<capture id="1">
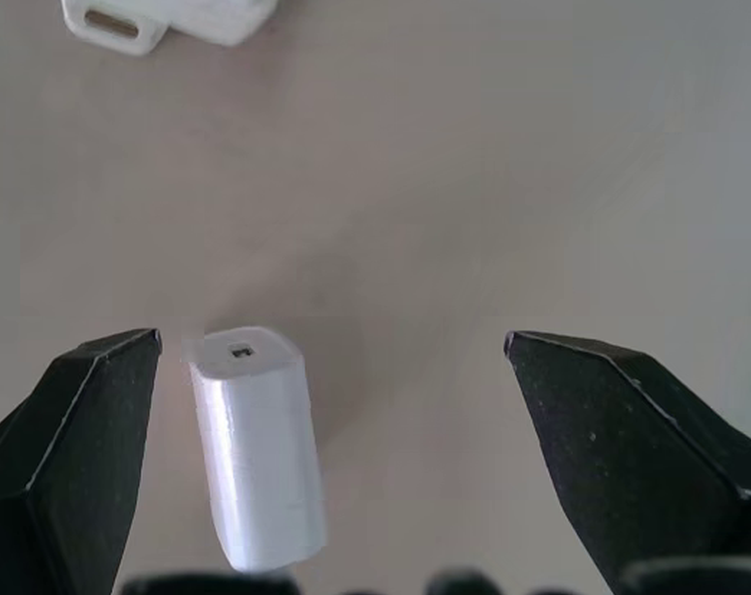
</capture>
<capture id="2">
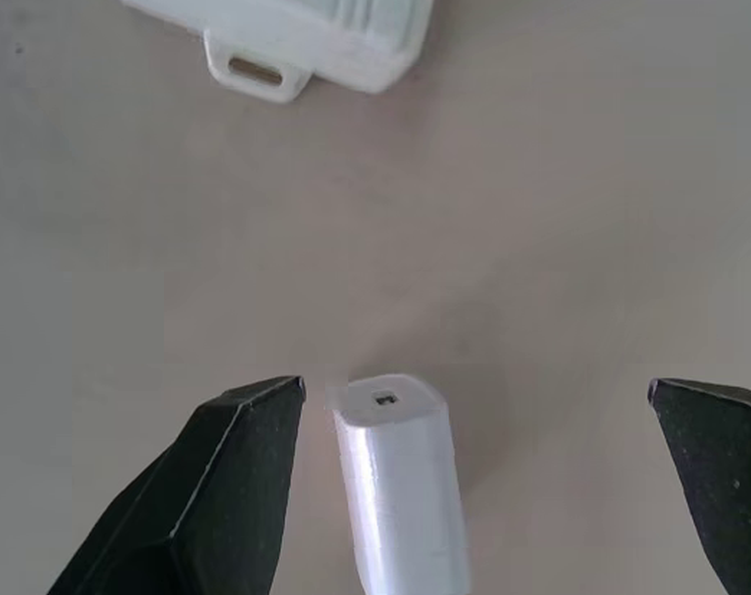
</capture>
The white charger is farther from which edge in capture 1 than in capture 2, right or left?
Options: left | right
right
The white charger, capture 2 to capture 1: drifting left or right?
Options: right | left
left
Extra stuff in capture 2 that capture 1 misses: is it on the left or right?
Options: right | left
left
